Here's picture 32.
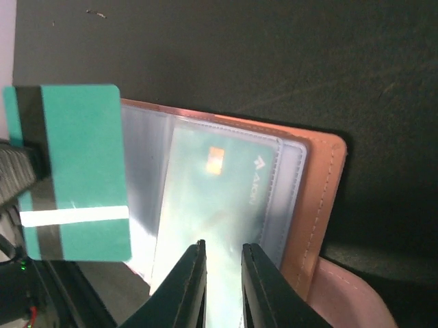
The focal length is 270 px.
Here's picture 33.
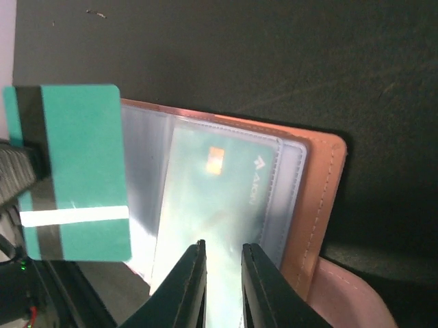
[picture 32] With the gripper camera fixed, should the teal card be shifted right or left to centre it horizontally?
Right.

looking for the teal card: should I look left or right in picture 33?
Left.

